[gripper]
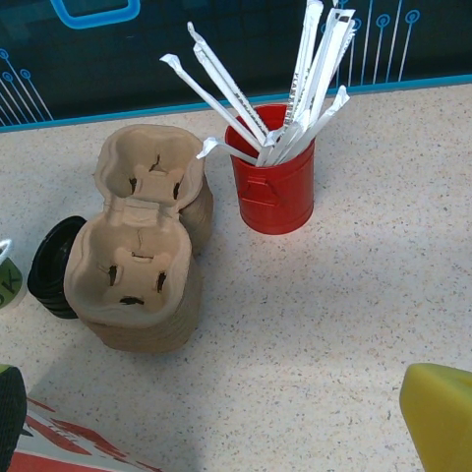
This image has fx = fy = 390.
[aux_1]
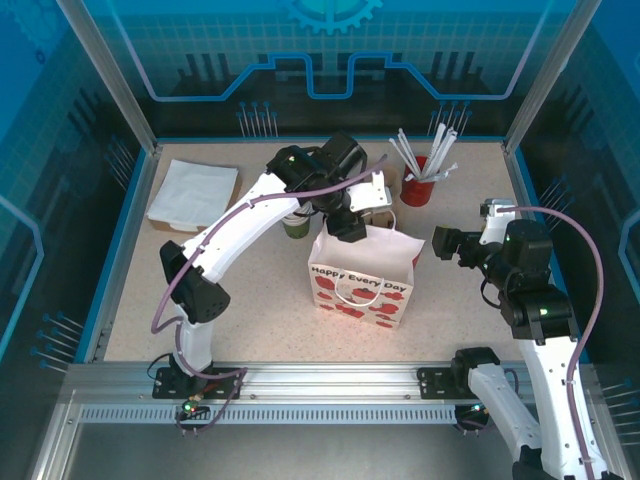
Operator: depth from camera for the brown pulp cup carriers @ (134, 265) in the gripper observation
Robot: Approx. 37.5 cm
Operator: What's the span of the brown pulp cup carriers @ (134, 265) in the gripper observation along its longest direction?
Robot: Approx. 22.5 cm
